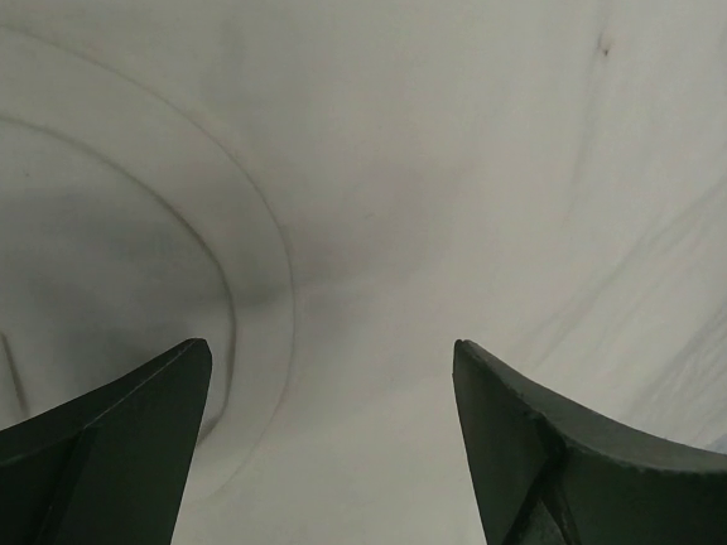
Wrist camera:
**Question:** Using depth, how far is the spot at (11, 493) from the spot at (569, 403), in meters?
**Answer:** 0.089 meters

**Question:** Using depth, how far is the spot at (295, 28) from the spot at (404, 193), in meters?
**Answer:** 0.068 meters

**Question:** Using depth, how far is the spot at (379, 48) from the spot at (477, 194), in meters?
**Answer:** 0.073 meters

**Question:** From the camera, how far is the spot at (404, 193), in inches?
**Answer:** 7.1 inches

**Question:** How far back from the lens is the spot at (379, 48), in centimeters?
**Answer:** 15.4 centimeters

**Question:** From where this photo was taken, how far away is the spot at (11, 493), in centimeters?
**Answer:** 6.1 centimeters

